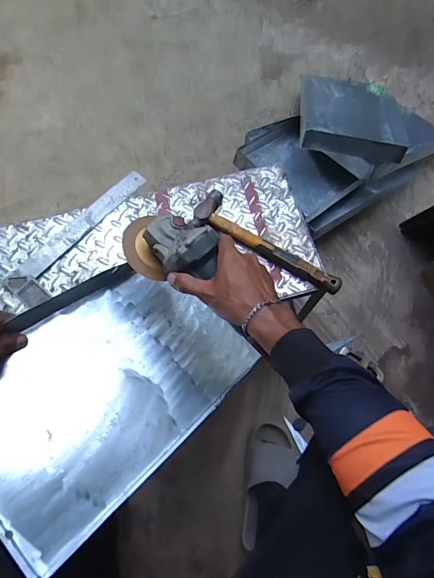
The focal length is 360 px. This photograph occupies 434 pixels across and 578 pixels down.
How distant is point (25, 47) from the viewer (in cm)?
131.8

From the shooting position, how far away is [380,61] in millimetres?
1280

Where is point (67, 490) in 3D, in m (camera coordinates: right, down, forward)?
(-0.182, 0.245, 0.435)

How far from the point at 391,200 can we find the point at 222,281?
0.882 metres

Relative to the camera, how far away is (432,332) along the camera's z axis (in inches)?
37.37

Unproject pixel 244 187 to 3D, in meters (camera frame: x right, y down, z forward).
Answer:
(0.057, -0.213, 0.747)

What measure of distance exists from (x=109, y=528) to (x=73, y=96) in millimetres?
1314

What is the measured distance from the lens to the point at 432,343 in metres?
0.942

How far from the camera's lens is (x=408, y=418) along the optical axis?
321 mm

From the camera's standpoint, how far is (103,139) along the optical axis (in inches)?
46.49

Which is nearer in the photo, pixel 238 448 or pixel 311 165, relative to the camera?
pixel 238 448

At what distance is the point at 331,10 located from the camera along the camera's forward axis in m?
1.364

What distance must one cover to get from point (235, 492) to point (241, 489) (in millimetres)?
17

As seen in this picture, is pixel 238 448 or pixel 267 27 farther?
pixel 267 27

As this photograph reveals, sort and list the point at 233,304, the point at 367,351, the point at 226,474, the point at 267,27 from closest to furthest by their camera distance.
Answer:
the point at 233,304 → the point at 226,474 → the point at 367,351 → the point at 267,27

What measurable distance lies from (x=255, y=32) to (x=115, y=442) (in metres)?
1.467

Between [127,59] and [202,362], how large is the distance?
4.153ft

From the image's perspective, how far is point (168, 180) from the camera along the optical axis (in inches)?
44.34

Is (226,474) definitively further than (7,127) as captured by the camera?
No

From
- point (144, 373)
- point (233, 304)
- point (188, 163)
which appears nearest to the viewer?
point (233, 304)

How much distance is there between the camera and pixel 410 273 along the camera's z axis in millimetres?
1012

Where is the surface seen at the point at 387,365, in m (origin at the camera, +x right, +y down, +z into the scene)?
(0.445, 0.199, 0.930)

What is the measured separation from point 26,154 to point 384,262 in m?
1.174
